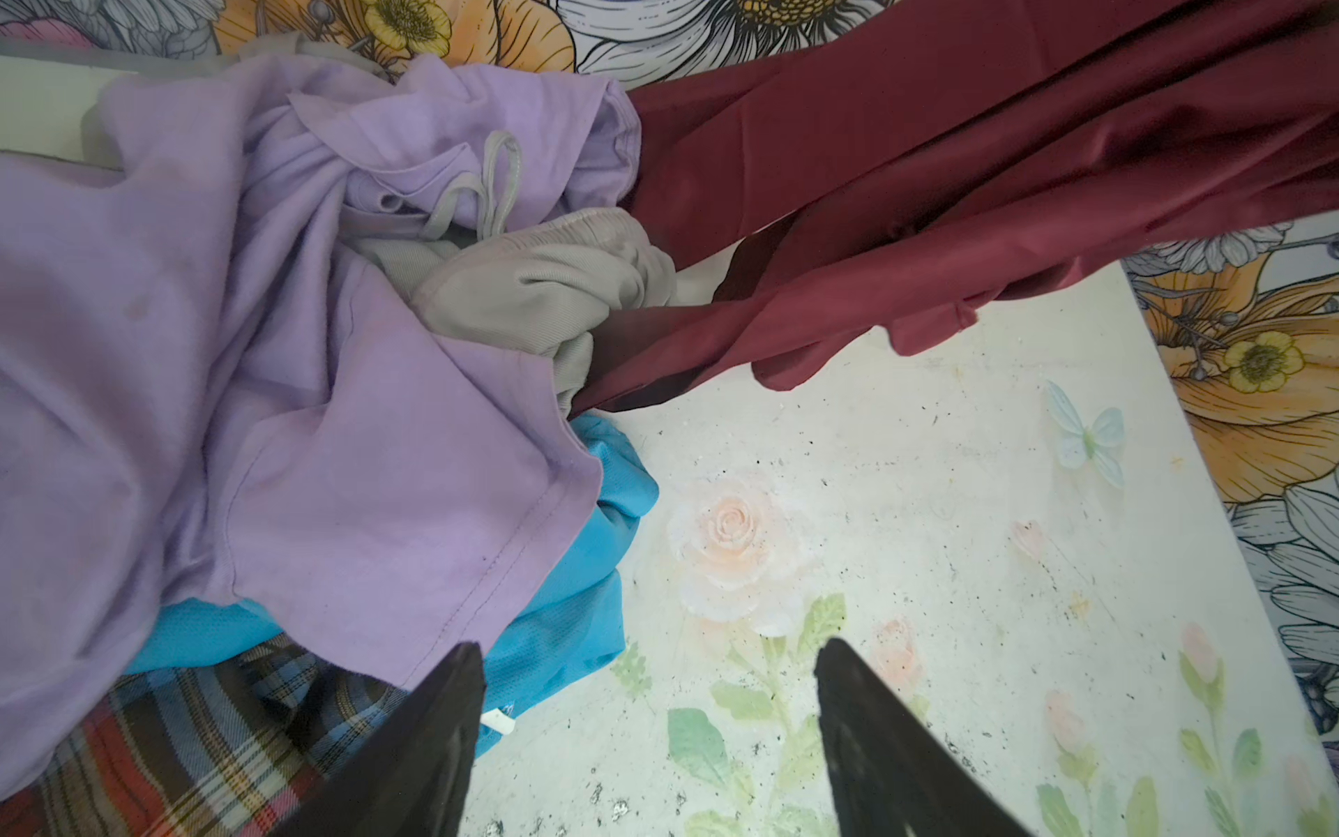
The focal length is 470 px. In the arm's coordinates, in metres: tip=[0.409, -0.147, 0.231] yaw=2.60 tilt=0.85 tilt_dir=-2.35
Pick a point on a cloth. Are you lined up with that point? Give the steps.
Cloth: at (1095, 146)
Where the gripper would land if lowered vertically: (574, 627)
Error right in the picture ~ 0.143 m
Error up in the picture ~ 0.140 m
Picture right, in the arm's axes = (cos(yaw), sin(yaw)) = (cos(2.60), sin(2.60)) = (-0.857, 0.516)
Picture up, in the arm's axes = (-sin(yaw), cos(yaw)) = (-0.516, -0.857)
Move = error right * picture right + error up * picture up = 0.143 * (-0.857, 0.516) + 0.140 * (-0.516, -0.857) = (-0.195, -0.046) m
New position = tip + move = (0.409, -0.147) + (-0.195, -0.046) = (0.214, -0.193) m
Length of the move = sqrt((-0.195)**2 + (-0.046)**2) = 0.200 m
Lined up (within 0.02 m)? 0.200 >= 0.02, so no
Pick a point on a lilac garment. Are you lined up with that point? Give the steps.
Lilac garment: at (253, 440)
Where the gripper would land if lowered vertically: (574, 627)
Error right in the picture ~ -0.126 m
Error up in the picture ~ 0.066 m
Picture right, in the arm's axes = (cos(yaw), sin(yaw)) = (cos(2.60), sin(2.60)) = (-0.857, 0.516)
Picture up, in the arm's axes = (-sin(yaw), cos(yaw)) = (-0.516, -0.857)
Move = error right * picture right + error up * picture up = -0.126 * (-0.857, 0.516) + 0.066 * (-0.516, -0.857) = (0.074, -0.122) m
New position = tip + move = (0.409, -0.147) + (0.074, -0.122) = (0.483, -0.269) m
Length of the move = sqrt(0.074**2 + (-0.122)**2) = 0.143 m
Lined up (within 0.02 m)? 0.143 >= 0.02, so no
